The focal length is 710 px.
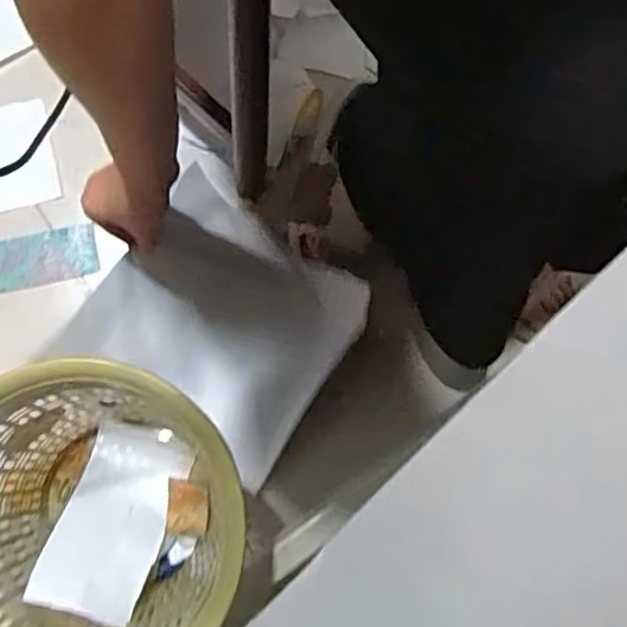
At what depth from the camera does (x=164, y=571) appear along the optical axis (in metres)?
0.77

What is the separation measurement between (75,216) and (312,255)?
29.1 cm

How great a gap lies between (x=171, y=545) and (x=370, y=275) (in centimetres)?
36.8

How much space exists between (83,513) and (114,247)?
12.03 inches

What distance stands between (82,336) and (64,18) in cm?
40.0

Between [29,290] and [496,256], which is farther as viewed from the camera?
[29,290]

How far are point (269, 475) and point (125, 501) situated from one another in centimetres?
15.6

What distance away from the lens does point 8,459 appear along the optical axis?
65.5 centimetres

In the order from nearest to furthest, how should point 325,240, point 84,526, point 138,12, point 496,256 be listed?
point 138,12, point 496,256, point 84,526, point 325,240

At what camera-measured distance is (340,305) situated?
0.78 metres

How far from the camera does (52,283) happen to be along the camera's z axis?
32.59 inches

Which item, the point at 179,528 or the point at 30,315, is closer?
the point at 179,528

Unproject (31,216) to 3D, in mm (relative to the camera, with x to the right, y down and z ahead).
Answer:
(-338, -117, 828)

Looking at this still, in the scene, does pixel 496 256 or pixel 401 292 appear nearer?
pixel 496 256

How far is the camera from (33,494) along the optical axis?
0.73 m

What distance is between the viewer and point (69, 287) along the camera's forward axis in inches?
32.69

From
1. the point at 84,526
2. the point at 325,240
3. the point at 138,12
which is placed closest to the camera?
the point at 138,12

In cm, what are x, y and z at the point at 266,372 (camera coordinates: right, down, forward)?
(-5.4, 6.6, 80.0)

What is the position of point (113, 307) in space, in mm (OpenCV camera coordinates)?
(-207, -7, 722)

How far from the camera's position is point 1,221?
824 mm

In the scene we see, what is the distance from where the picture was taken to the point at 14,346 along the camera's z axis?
0.81 metres

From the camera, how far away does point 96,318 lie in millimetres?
710

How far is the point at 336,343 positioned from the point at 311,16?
1.413 ft
